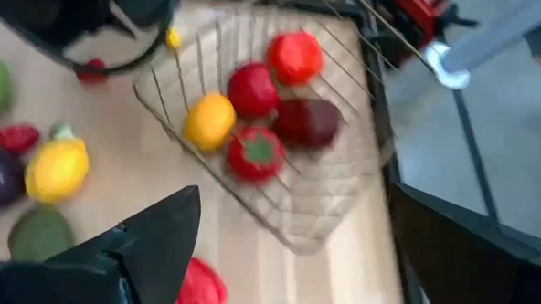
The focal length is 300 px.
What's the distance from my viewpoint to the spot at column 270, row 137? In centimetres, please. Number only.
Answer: 34.1
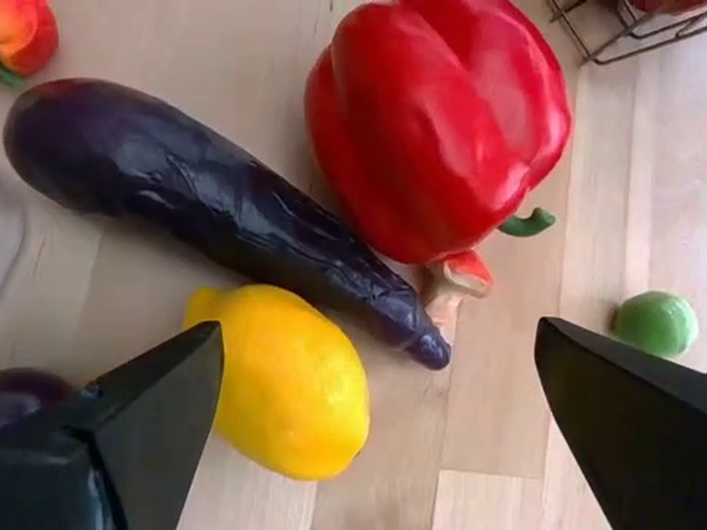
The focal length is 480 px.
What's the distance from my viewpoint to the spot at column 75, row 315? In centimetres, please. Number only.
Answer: 16.4
